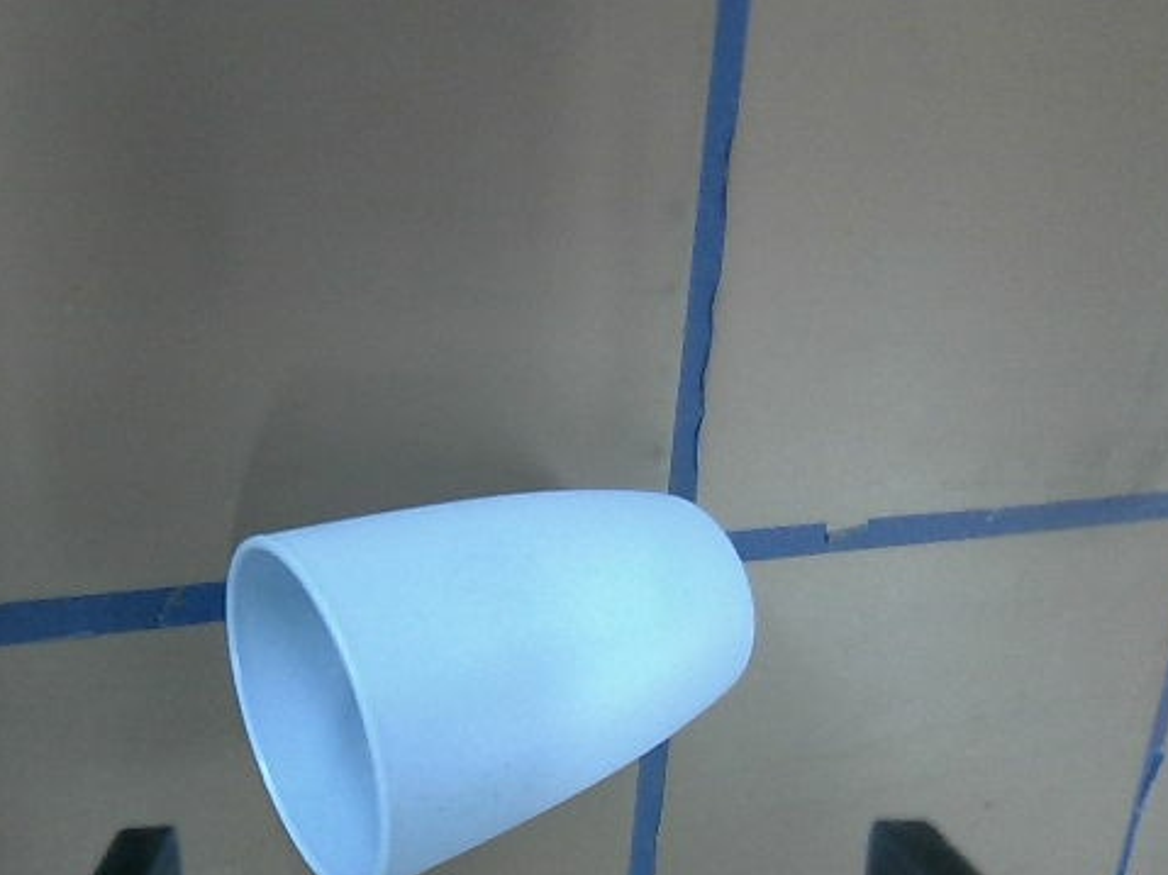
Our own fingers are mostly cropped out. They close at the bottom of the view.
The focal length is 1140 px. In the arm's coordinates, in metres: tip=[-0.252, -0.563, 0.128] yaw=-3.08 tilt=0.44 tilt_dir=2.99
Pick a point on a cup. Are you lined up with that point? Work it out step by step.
Cup: pixel (449, 666)
Where the gripper would land: (384, 715)
Gap right in the picture ≈ 0.015 m
Gap up in the picture ≈ 0.005 m
Picture right, in the arm's axes = (cos(yaw), sin(yaw)) = (cos(-3.08), sin(-3.08)) = (-0.998, -0.062)
Picture up, in the arm's axes = (-sin(yaw), cos(yaw)) = (0.062, -0.998)
Move = gap right × picture right + gap up × picture up = 0.015 × (-0.998, -0.062) + 0.005 × (0.062, -0.998) = (-0.015, -0.006) m
Goal = tip + move = (-0.252, -0.563) + (-0.015, -0.006) = (-0.267, -0.569) m
Distance to move = √((-0.015)² + (-0.006)²) = 0.016 m
Lined up (within 0.02 m)? 0.016 < 0.02, so yes
